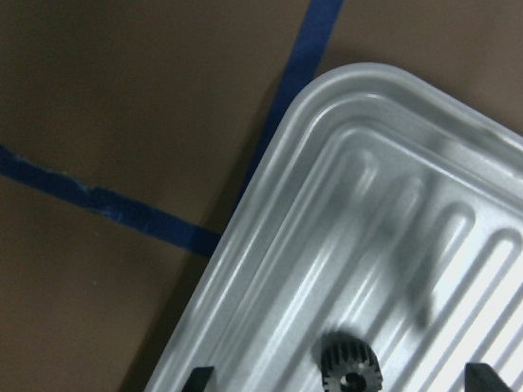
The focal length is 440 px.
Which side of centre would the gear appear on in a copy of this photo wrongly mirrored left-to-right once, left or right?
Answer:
Left
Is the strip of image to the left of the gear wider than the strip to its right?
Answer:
Yes
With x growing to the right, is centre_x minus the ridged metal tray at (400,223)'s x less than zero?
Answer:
Yes
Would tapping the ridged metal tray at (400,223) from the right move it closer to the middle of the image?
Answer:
Yes
